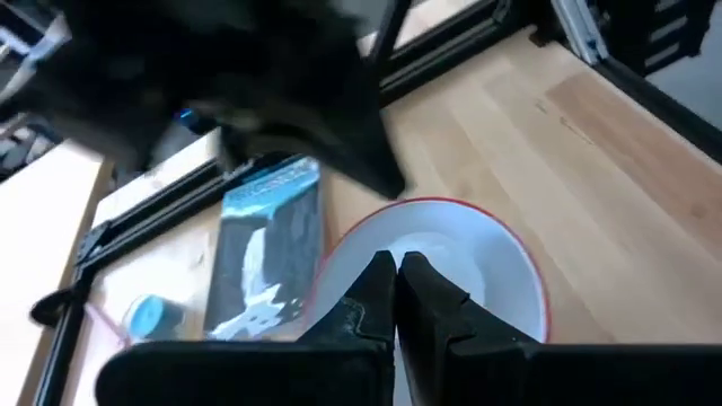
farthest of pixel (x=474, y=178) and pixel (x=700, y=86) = pixel (x=700, y=86)
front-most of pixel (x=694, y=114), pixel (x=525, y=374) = pixel (x=525, y=374)
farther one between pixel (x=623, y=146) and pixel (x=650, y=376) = pixel (x=623, y=146)
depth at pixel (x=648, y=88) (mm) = 323
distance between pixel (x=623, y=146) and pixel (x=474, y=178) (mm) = 125
